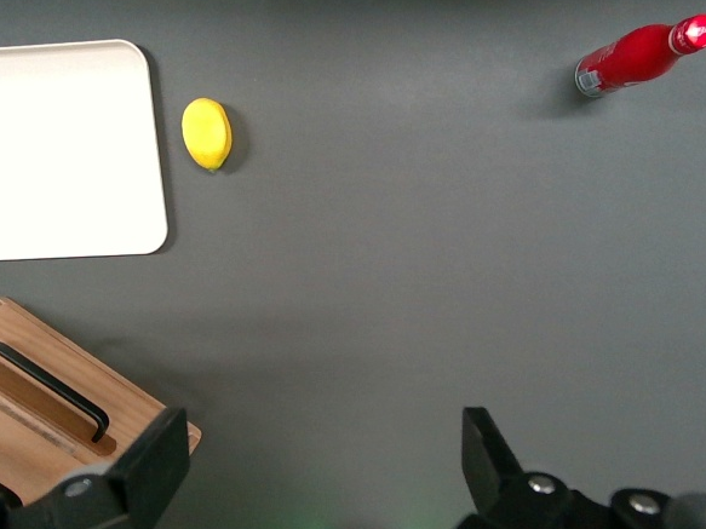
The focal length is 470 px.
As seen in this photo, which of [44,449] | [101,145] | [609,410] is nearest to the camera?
[44,449]

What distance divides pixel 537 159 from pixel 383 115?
0.203 m

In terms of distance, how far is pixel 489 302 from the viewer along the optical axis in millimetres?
628

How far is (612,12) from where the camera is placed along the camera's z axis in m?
0.552

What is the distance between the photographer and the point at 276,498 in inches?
27.46

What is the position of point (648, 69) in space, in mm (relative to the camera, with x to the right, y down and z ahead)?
(285, -188, 444)

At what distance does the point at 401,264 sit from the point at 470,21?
0.312 meters

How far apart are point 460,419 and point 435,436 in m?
0.044

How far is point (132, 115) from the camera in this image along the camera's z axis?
58.8 cm

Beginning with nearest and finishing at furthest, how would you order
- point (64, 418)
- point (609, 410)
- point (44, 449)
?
point (44, 449)
point (64, 418)
point (609, 410)

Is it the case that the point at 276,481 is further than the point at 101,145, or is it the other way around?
the point at 276,481

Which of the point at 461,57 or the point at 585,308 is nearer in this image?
the point at 461,57

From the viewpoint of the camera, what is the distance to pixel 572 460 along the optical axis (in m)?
0.673

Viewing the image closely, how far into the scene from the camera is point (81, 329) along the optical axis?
2.135 feet

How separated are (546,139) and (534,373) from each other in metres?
0.314

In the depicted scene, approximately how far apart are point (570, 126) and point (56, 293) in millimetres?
720

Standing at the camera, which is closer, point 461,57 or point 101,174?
point 461,57

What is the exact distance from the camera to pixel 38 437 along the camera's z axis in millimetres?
498

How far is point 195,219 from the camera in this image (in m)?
0.615

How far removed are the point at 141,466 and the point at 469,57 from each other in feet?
1.904

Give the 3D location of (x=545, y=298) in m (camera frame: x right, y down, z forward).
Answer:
(0.257, 0.045, 0.625)

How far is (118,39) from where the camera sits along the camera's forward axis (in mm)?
568

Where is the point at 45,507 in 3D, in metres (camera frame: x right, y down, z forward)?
(-0.061, 0.049, 0.093)
